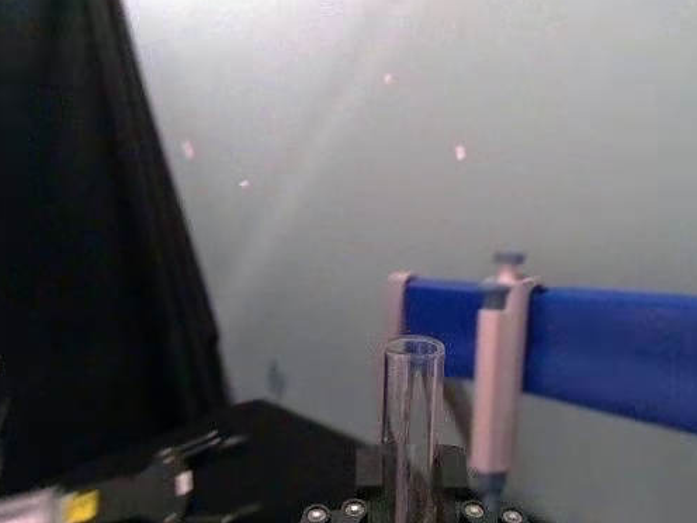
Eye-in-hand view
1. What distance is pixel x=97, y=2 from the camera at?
approximately 39.6 inches
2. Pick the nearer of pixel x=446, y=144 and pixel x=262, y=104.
pixel x=446, y=144
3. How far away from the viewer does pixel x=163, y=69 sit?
approximately 38.6 inches
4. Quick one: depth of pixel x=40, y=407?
approximately 37.3 inches
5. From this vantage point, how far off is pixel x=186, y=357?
approximately 41.5 inches
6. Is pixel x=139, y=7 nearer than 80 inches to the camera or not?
yep
